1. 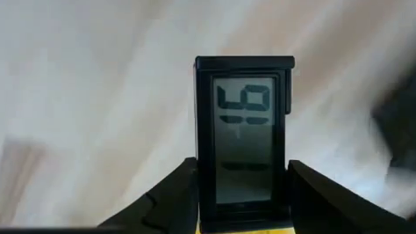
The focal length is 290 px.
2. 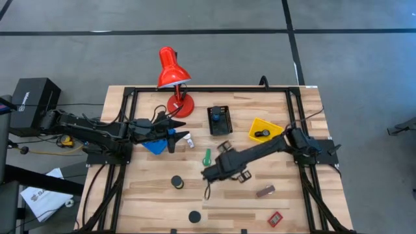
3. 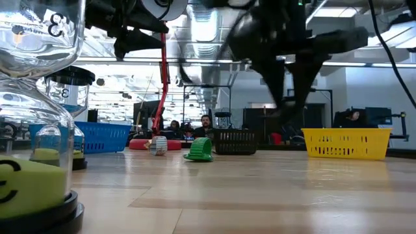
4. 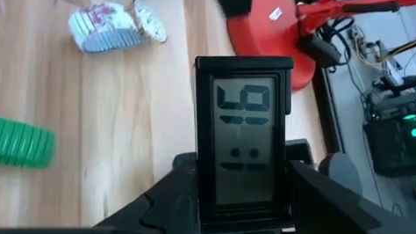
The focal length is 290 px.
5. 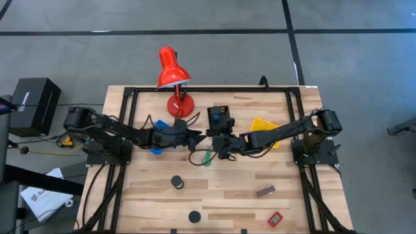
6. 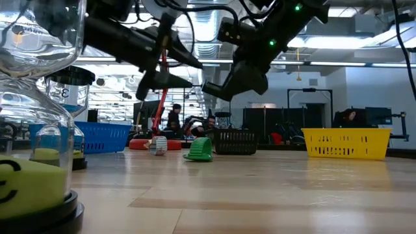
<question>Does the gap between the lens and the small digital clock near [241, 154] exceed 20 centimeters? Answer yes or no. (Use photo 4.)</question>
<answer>no</answer>
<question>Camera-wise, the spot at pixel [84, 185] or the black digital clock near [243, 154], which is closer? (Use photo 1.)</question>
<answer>the black digital clock near [243, 154]</answer>
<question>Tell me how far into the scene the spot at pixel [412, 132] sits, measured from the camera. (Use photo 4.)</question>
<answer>238.7 centimeters</answer>
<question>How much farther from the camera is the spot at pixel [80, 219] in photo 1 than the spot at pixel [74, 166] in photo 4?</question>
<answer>5.2 centimeters</answer>
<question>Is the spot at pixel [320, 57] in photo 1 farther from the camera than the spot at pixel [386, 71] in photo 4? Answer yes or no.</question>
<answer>no</answer>
